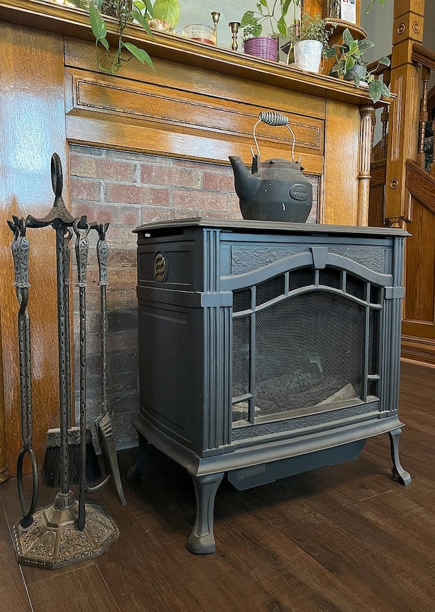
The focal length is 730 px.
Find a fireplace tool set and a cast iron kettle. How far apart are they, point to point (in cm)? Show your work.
Fireplace tool set: pixel (65, 513), depth ≈ 149.9 cm
Cast iron kettle: pixel (272, 183), depth ≈ 163.5 cm
Offset across the image ≈ 82.1 cm
Depth offset = 163.5 − 149.9 = 13.6 cm
Total distance = √(offset across the image² + depth offset²) = √(82.1² + 13.6²) = 83.2 cm
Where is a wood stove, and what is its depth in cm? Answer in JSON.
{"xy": [266, 348], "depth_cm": 160.6}
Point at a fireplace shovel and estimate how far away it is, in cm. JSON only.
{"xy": [105, 415], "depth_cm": 158.7}
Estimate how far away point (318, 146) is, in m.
2.213
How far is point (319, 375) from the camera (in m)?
1.694
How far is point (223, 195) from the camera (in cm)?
208.7
